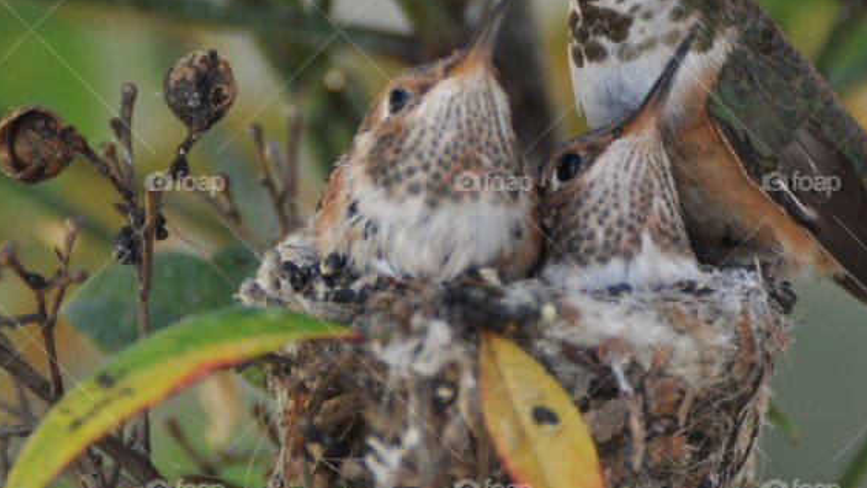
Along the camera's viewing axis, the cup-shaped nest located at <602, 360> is 207 mm out.
